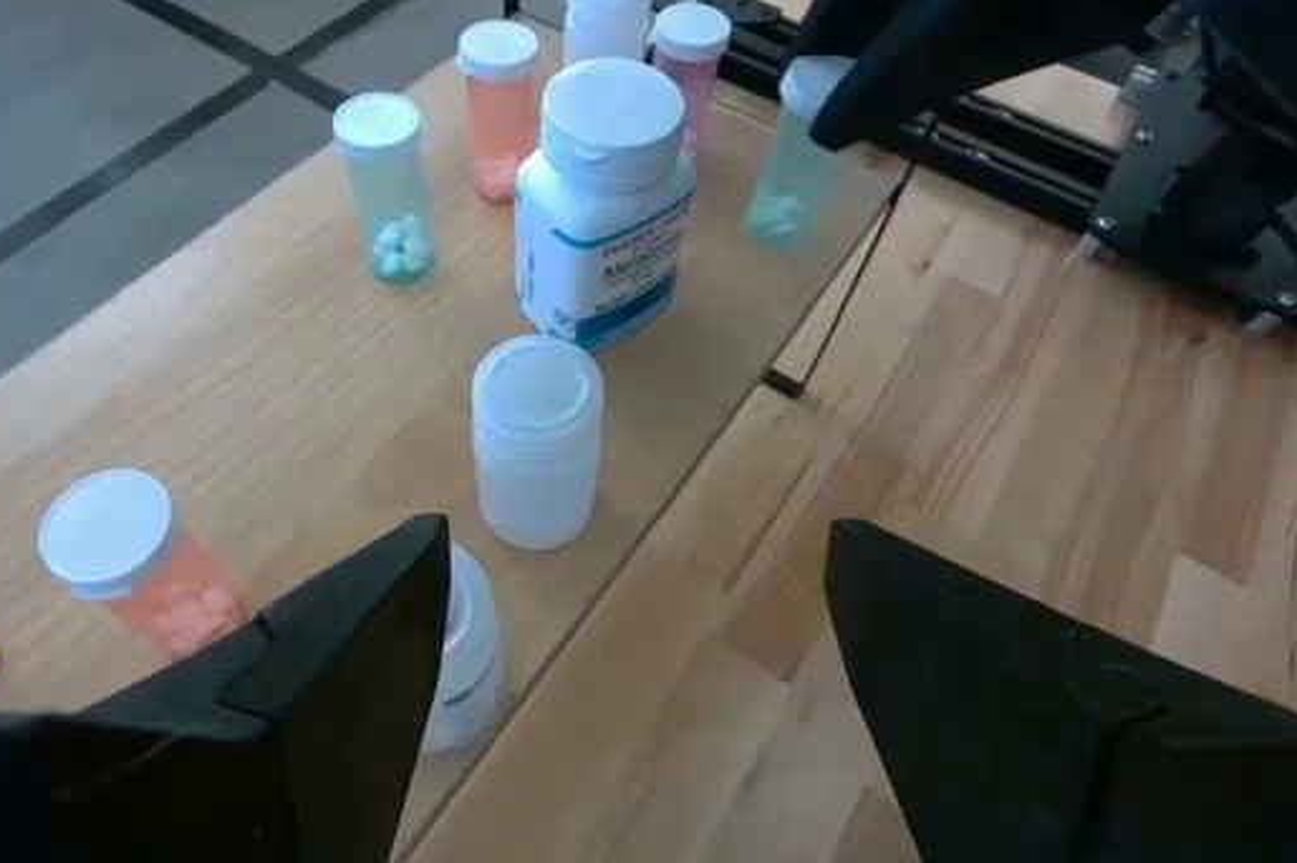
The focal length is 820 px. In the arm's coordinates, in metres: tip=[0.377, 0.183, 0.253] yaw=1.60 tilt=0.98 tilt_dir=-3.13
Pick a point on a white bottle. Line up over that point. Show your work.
White bottle: pixel (606, 180)
Where the gripper would land: (584, 854)
Error right in the image: about -0.002 m
Error up in the image: about 0.132 m
Image right, in the arm's axes = (cos(yaw), sin(yaw)) = (cos(1.60), sin(1.60)) = (-0.029, 1.000)
Image up, in the arm's axes = (-sin(yaw), cos(yaw)) = (-1.000, -0.029)
Move = error right * image right + error up * image up = -0.002 * (-0.029, 1.000) + 0.132 * (-1.000, -0.029) = (-0.132, -0.006) m
New position = tip + move = (0.377, 0.183) + (-0.132, -0.006) = (0.245, 0.177) m
Distance to move = sqrt((-0.132)^2 + (-0.006)^2) = 0.132 m
Lined up before the move (within 0.02 m)? 0.132 >= 0.02, so no
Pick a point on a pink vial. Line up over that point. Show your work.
Pink vial: pixel (117, 548)
Where the gripper would land: (584, 854)
Error right in the image: about -0.104 m
Error up in the image: about 0.026 m
Image right, in the arm's axes = (cos(yaw), sin(yaw)) = (cos(1.60), sin(1.60)) = (-0.029, 1.000)
Image up, in the arm's axes = (-sin(yaw), cos(yaw)) = (-1.000, -0.029)
Move = error right * image right + error up * image up = -0.104 * (-0.029, 1.000) + 0.026 * (-1.000, -0.029) = (-0.023, -0.105) m
New position = tip + move = (0.377, 0.183) + (-0.023, -0.105) = (0.354, 0.078) m
Distance to move = sqrt((-0.023)^2 + (-0.105)^2) = 0.107 m
Lined up before the move (within 0.02 m)? 0.107 >= 0.02, so no
